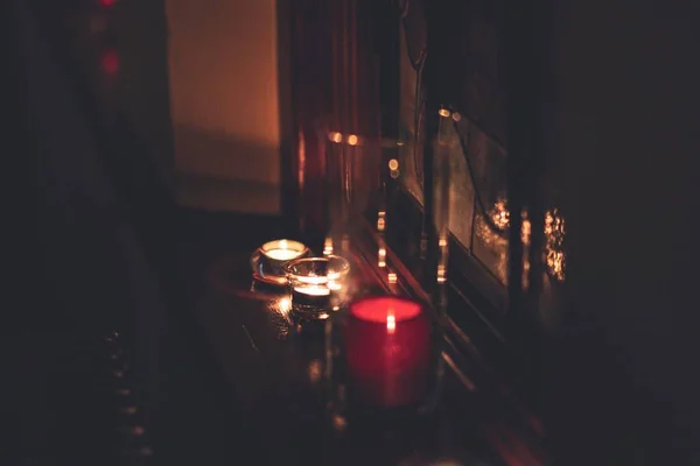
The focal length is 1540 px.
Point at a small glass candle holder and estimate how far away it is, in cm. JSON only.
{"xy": [383, 361], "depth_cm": 103.2}
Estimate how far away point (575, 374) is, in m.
0.976
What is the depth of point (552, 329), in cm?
99.9
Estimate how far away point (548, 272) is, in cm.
100.1
